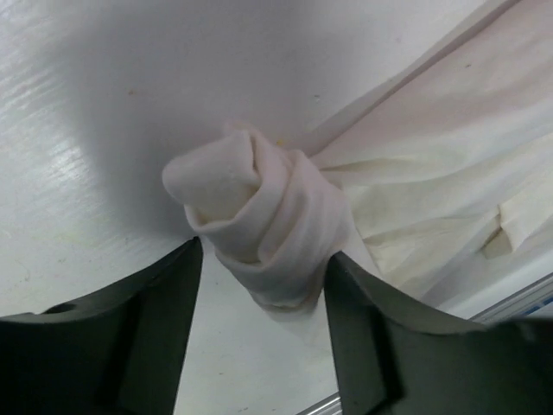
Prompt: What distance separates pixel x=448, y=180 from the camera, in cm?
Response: 17.3 cm.

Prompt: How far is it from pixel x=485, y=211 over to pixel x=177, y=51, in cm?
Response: 19.6 cm.

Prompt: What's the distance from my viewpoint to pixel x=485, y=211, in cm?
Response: 20.6 cm.

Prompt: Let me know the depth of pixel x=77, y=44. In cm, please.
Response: 9.2 cm.

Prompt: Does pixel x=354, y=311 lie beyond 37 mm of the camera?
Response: Yes.

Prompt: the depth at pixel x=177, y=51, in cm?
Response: 10.1 cm.

